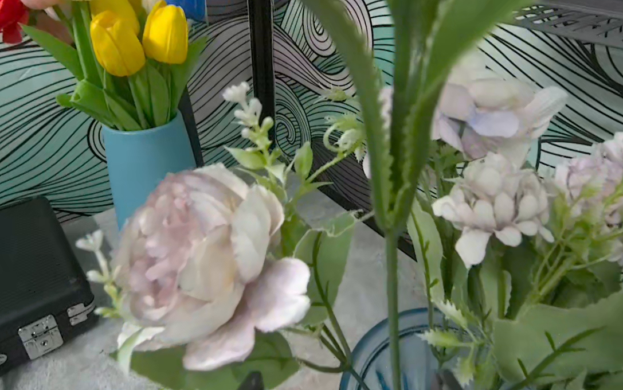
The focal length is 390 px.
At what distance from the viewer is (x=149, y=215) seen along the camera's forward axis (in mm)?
119

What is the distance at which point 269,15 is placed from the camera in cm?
69.1

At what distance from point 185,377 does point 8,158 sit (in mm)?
597

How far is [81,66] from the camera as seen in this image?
1.057 feet

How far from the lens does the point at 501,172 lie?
0.133 meters

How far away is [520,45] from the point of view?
0.392 meters

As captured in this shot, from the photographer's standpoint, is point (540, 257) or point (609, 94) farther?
point (609, 94)

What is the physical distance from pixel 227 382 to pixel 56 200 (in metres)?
0.623

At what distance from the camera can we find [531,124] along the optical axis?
5.71 inches

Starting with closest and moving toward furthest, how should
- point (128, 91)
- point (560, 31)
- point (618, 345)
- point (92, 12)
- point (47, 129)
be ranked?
point (618, 345) → point (560, 31) → point (92, 12) → point (128, 91) → point (47, 129)

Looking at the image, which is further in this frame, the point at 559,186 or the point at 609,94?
the point at 609,94

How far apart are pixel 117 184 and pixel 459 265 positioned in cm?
35.0

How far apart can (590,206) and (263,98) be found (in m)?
0.702

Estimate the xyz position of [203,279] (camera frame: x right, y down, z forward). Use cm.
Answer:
(-2.9, 2.1, 11.0)

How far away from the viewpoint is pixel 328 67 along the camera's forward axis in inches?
24.80

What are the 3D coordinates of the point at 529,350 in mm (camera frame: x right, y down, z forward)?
(76, 50, 131)

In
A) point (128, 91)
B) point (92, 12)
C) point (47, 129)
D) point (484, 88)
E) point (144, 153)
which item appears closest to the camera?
point (484, 88)

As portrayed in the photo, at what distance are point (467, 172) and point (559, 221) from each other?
0.110 feet

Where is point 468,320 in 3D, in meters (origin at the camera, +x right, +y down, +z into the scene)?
(0.061, 0.045, 0.147)

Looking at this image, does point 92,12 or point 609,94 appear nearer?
point 92,12

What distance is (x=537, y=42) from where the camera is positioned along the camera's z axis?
14.92 inches

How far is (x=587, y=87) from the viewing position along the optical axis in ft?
1.173
